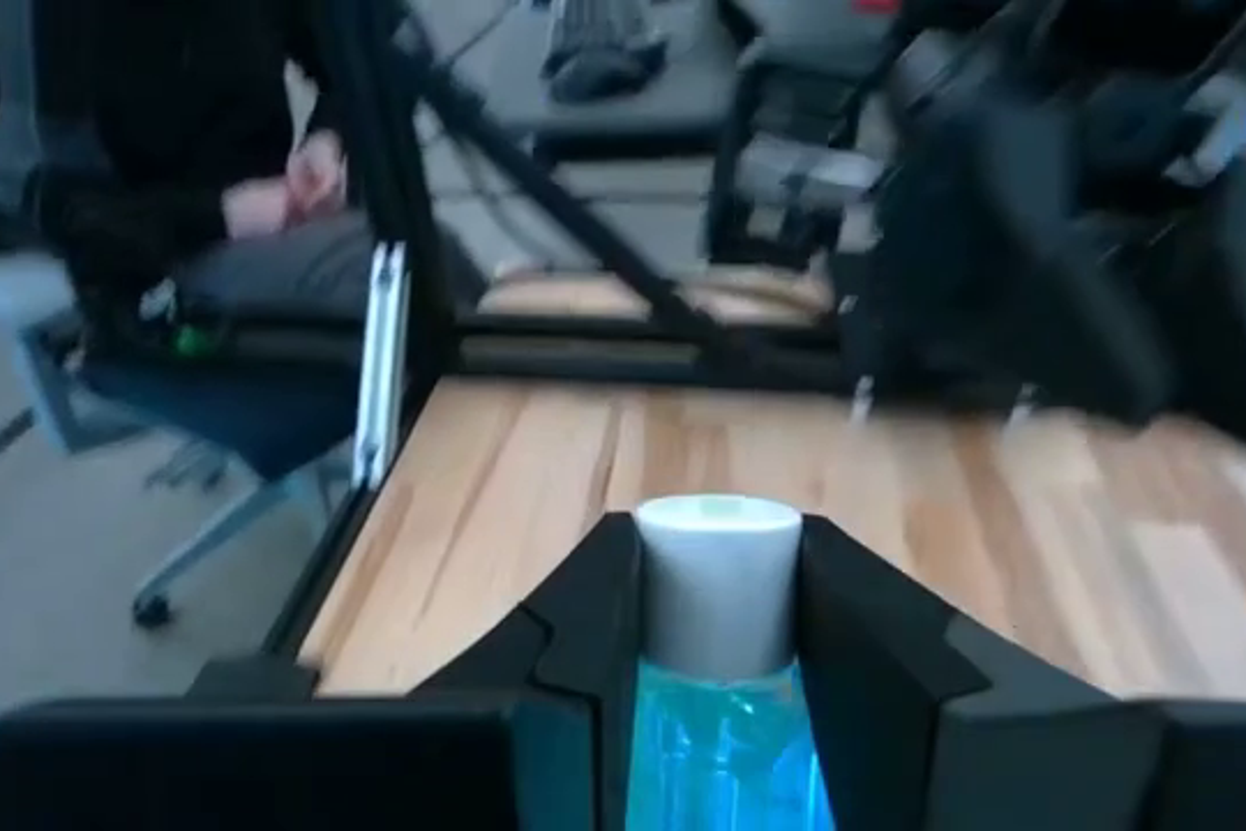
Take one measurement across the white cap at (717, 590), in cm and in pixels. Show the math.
Real size ≈ 2.4 cm
Opposite edges: (717, 495), (717, 679)
Size in pixels = 679 − 495 = 184 px
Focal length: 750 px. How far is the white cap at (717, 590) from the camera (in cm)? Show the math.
Depth = focal length × real size ÷ size in pixels = 750 × 2.4 ÷ 184 = 9.8 cm
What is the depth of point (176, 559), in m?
1.413
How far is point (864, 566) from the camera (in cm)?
8.7
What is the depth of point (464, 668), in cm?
6.3
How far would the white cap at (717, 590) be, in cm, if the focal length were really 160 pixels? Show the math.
Depth = focal length × real size ÷ size in pixels = 160 × 2.4 ÷ 184 = 2.1 cm
